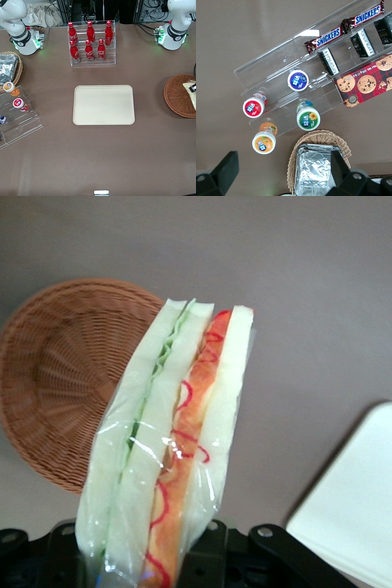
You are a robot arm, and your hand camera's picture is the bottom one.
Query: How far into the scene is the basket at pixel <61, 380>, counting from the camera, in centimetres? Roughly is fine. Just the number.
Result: 44
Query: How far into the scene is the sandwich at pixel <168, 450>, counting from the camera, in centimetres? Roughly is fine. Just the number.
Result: 11
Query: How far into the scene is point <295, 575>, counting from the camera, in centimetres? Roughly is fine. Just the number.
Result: 9
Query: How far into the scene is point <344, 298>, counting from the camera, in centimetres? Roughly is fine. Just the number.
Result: 40
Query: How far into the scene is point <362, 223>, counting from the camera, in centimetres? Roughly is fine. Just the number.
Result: 38
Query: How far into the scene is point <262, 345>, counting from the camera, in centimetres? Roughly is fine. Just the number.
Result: 43
